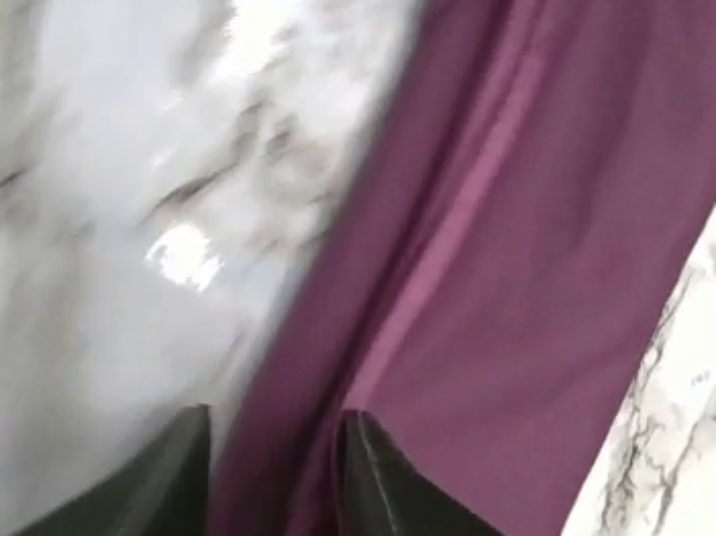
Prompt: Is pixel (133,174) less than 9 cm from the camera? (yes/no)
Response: No

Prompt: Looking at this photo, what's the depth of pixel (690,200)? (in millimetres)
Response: 206 mm, roughly.

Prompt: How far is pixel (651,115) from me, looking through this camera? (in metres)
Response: It's about 0.192 m away.

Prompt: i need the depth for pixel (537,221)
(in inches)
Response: It's roughly 7.2 in from the lens.

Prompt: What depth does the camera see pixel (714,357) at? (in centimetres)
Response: The camera is 22.6 cm from pixel (714,357).

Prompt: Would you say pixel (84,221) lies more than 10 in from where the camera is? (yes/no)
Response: No

